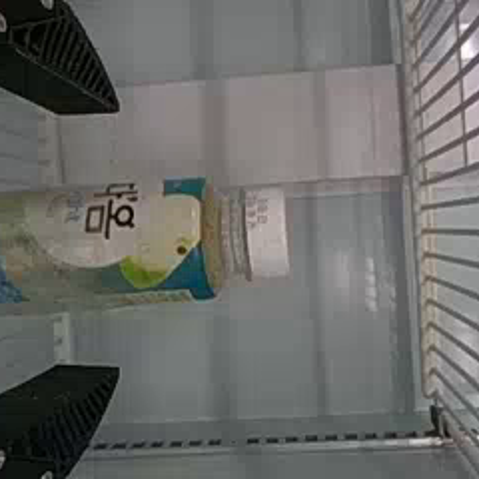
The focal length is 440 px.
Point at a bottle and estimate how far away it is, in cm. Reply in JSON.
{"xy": [126, 244], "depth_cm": 17.1}
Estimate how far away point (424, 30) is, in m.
0.28
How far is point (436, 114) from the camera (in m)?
0.30
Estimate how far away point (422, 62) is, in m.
0.31
